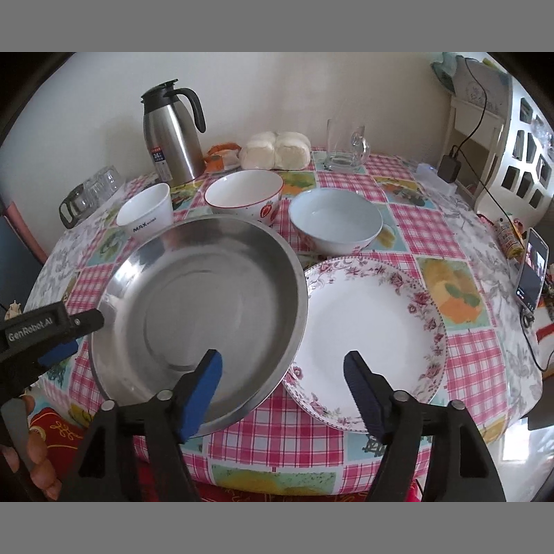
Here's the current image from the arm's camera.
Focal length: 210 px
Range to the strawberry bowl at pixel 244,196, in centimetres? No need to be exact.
It's roughly 31 centimeters from the lens.

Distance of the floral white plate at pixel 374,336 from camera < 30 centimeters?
Yes

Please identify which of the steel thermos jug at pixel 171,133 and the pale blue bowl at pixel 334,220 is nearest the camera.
I'd say the pale blue bowl.

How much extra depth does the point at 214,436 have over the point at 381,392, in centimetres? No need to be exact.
9 centimeters farther.

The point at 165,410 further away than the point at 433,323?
No

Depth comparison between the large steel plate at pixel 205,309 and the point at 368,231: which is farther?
The more distant is the point at 368,231.

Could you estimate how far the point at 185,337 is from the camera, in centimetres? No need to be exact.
It's roughly 19 centimeters from the lens.

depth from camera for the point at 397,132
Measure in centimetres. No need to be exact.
43 centimeters from the camera.

